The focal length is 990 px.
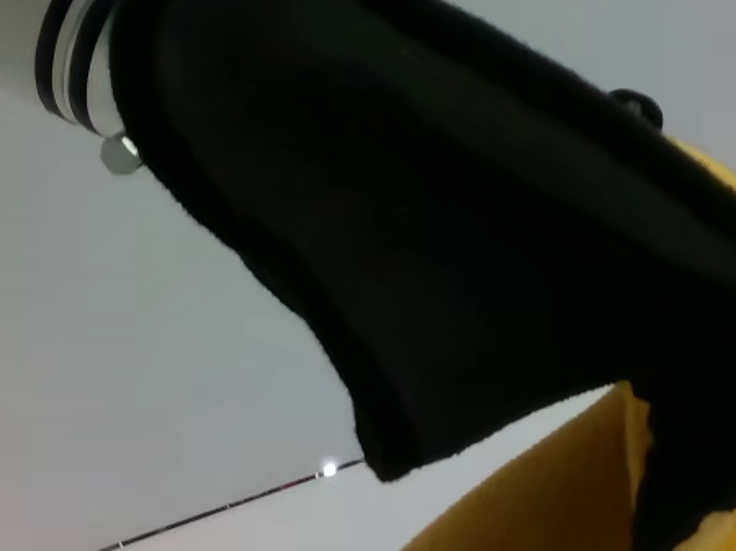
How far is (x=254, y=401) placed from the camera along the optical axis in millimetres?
838

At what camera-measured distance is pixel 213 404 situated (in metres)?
0.822

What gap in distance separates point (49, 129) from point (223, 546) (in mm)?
360

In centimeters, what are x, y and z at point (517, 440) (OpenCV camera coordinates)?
(13.4, 14.8, 89.8)

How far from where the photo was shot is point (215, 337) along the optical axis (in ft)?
2.618

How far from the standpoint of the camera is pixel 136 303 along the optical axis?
0.756 meters

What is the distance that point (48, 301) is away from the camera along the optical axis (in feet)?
2.379

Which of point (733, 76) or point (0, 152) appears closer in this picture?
point (0, 152)

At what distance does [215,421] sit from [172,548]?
10.6cm

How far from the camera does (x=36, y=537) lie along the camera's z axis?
0.799 m

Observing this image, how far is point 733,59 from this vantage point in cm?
89.1

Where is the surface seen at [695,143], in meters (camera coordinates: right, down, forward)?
(0.301, -0.122, 0.915)

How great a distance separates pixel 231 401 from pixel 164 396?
0.058 meters

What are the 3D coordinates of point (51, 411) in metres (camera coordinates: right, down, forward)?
(-0.242, 0.103, 0.762)

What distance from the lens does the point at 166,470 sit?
2.713ft

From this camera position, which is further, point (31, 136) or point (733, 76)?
point (733, 76)

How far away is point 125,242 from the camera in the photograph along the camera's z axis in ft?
2.402

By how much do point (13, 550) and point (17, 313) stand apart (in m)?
0.206

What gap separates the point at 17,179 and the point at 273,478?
13.90 inches

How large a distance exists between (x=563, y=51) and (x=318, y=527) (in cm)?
44.1
